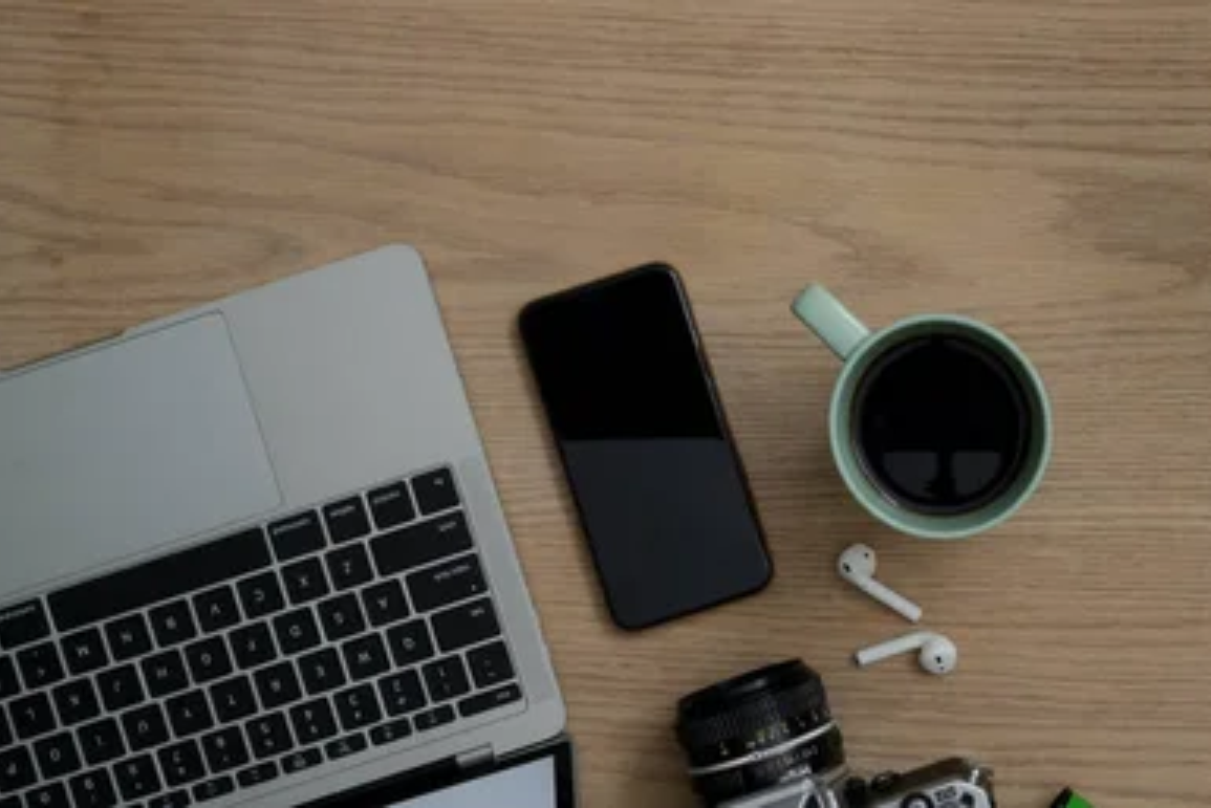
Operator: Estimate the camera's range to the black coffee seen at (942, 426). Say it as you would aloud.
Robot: ninety-six centimetres
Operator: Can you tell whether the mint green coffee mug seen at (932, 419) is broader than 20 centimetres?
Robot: no
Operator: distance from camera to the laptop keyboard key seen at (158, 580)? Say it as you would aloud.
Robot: ninety-seven centimetres
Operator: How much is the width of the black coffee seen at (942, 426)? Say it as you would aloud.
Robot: seven centimetres
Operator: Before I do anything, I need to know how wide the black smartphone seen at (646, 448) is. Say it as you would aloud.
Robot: seven centimetres
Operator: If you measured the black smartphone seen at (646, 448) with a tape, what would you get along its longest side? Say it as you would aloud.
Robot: fourteen centimetres
